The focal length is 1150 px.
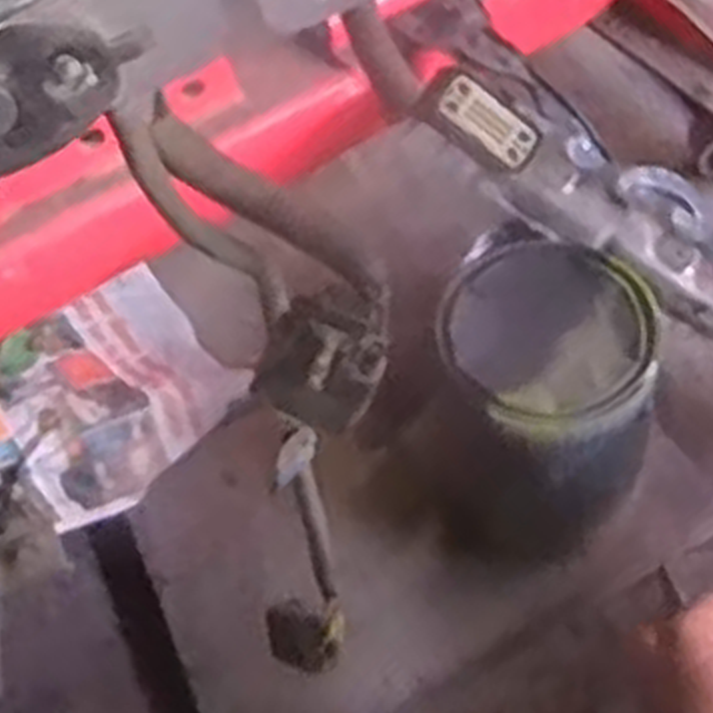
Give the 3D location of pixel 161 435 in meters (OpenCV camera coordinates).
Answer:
(-0.165, 0.063, 1.009)

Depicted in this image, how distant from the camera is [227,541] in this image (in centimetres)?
97.6

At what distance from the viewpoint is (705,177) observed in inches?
45.67

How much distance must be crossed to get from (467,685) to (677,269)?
0.366m

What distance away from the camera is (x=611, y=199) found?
3.112ft

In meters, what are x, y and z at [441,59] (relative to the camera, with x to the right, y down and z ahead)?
(0.076, -0.266, 0.996)

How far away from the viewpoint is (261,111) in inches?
40.23

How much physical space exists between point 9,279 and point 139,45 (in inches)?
27.68

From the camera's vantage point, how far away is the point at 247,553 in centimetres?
97.0

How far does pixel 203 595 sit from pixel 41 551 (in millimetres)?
401

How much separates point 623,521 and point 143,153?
0.653 metres

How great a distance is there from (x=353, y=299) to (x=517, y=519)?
1.788 feet

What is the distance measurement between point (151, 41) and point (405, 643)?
2.227 ft

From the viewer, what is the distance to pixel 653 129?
47.36 inches

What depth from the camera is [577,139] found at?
0.981 metres

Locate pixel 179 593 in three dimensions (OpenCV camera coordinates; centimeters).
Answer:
(-13.7, 18.1, 94.7)

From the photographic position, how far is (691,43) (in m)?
1.189

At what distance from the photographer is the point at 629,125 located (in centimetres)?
120.9
